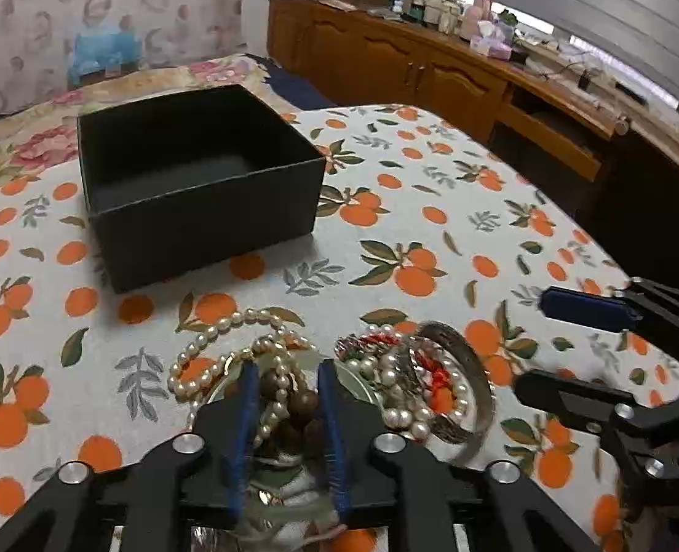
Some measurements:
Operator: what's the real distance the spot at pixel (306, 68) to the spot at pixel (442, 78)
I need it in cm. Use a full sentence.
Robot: The estimated distance from the spot at pixel (442, 78) to the spot at pixel (306, 68) is 89.5 cm.
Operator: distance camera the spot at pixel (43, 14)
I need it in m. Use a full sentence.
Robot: The spot at pixel (43, 14) has a depth from the camera of 1.048 m.
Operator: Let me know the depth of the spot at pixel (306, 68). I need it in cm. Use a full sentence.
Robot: The spot at pixel (306, 68) appears at a camera distance of 185.1 cm.
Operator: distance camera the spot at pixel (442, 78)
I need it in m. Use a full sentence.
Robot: The spot at pixel (442, 78) appears at a camera distance of 1.277 m.
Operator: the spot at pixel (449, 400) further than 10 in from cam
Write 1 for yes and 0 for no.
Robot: 0
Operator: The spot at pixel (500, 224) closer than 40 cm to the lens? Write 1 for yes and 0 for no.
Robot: 1
